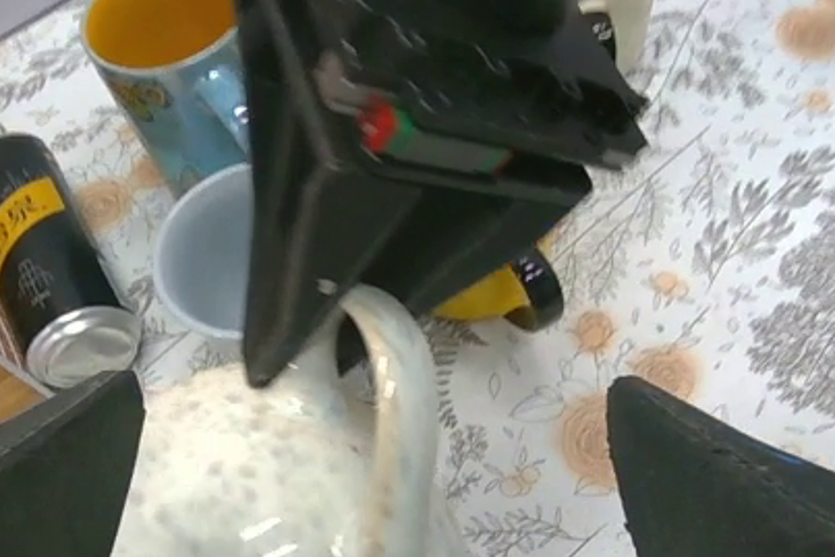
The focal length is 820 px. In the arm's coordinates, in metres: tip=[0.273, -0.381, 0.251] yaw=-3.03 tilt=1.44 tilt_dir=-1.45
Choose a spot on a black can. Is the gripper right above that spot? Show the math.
Black can: at (75, 330)
Where the gripper would land: (382, 433)
Gap right in the image ≈ -0.160 m
Gap up in the image ≈ 0.123 m
Image right, in the arm's axes = (cos(yaw), sin(yaw)) = (cos(-3.03), sin(-3.03)) = (-0.994, -0.111)
Image up, in the arm's axes = (-sin(yaw), cos(yaw)) = (0.111, -0.994)
Move = gap right × image right + gap up × image up = -0.160 × (-0.994, -0.111) + 0.123 × (0.111, -0.994) = (0.173, -0.105) m
Goal = tip + move = (0.273, -0.381) + (0.173, -0.105) = (0.446, -0.486) m
Distance to move = √(0.173² + (-0.105)²) = 0.202 m
Lined up (within 0.02 m)? 0.202 ≥ 0.02, so no
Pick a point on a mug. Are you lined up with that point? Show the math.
Mug: at (158, 23)
Where the gripper would land: (382, 433)
Gap right in the image ≈ -0.126 m
Gap up in the image ≈ 0.271 m
Image right, in the arm's axes = (cos(yaw), sin(yaw)) = (cos(-3.03), sin(-3.03)) = (-0.994, -0.111)
Image up, in the arm's axes = (-sin(yaw), cos(yaw)) = (0.111, -0.994)
Move = gap right × image right + gap up × image up = -0.126 × (-0.994, -0.111) + 0.271 × (0.111, -0.994) = (0.155, -0.255) m
Goal = tip + move = (0.273, -0.381) + (0.155, -0.255) = (0.428, -0.636) m
Distance to move = √(0.155² + (-0.255)²) = 0.298 m
Lined up (within 0.02 m)? 0.298 ≥ 0.02, so no
